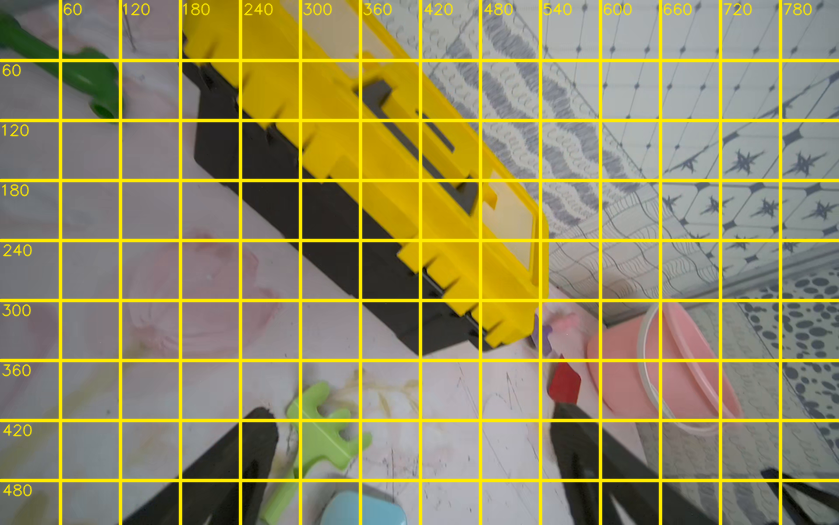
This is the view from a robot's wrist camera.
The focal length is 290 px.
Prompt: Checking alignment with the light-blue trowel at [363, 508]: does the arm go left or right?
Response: left

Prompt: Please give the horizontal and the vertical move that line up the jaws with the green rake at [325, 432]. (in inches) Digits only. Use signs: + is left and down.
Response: (3.1, 6.2)

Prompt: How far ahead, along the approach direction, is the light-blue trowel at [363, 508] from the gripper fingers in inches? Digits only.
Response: 2.7

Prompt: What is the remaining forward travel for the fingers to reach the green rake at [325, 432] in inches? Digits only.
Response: 4.0

